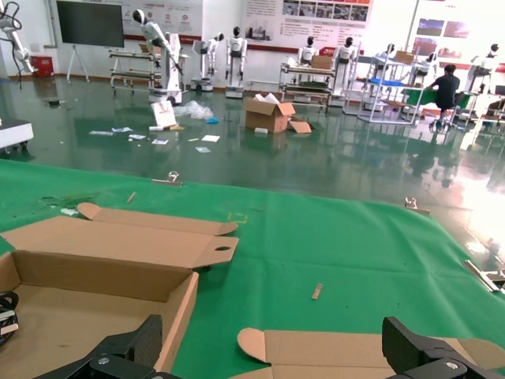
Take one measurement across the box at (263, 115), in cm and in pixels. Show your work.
Actual size ≈ 55.5 cm
Opposite edges: (246, 114), (287, 118)
Size in the image = √((287 - 246)² + (118 - 114)²) = 41 px
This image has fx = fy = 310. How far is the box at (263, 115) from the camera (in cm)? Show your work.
Depth = focal length × actual size / size in the image = 310 × 55.5 / 41 = 419.6 cm
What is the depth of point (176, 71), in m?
5.169
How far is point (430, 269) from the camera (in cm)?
51.1
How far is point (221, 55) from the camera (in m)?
6.117
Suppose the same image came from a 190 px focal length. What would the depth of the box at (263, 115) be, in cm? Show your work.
Depth = focal length × actual size / size in the image = 190 × 55.5 / 41 = 257.2 cm
